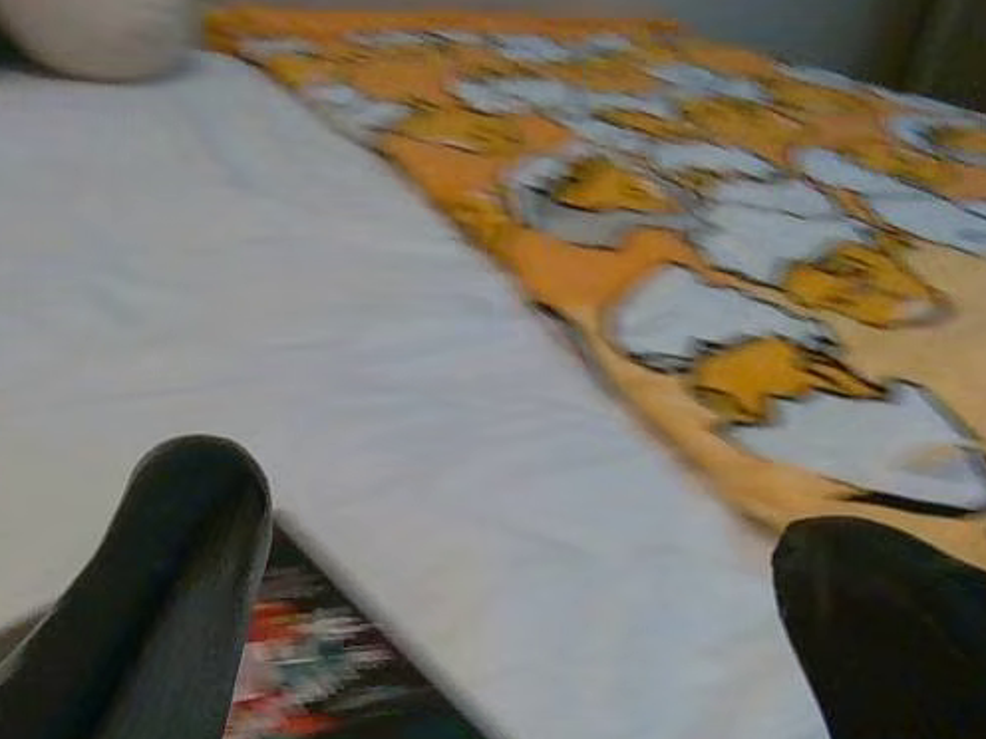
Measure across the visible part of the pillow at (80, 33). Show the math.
Actual span: about 18.0 cm
Endpoints: (8, 33), (193, 33)
Apparent span = 193 - 8 = 185 px
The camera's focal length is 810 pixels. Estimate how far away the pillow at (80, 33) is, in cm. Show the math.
Distance from the camera = focal length * actual span / apparent span = 810 * 18.0 / 185 = 78.8 cm
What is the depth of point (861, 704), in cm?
8.5
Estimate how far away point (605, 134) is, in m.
0.770
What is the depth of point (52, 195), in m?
0.591
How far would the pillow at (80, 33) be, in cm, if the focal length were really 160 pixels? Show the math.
Distance from the camera = focal length * actual span / apparent span = 160 * 18.0 / 185 = 15.6 cm
